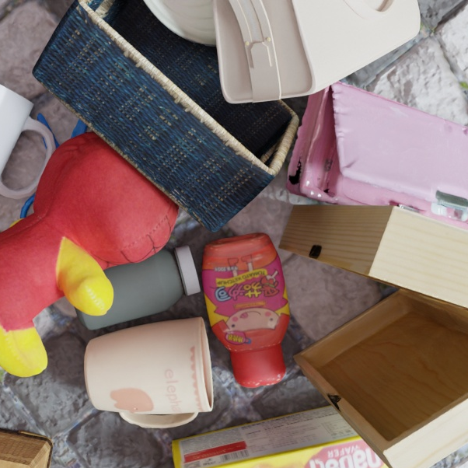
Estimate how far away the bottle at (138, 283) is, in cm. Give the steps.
Opposite edges: (77, 311), (196, 270)
True size ≈ 11.1 cm
Size in the image = √((196 - 77)² + (311 - 270)²) = 126 px
Focal length ≈ 710 px
Distance = focal length · true size / size in the image = 710 · 11.1 / 126 = 62.5 cm
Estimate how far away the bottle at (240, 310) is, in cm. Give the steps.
Opposite edges: (236, 236), (265, 385)
True size ≈ 13.7 cm
Size in the image = √((265 - 236)² + (385 - 236)²) = 152 px
Distance = focal length · true size / size in the image = 710 · 13.7 / 152 = 64.0 cm
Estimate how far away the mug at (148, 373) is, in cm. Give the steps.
Opposite edges: (84, 372), (212, 372)
True size ≈ 11.4 cm
Size in the image = 212 - 84 = 128 px
Distance = focal length · true size / size in the image = 710 · 11.4 / 128 = 63.2 cm
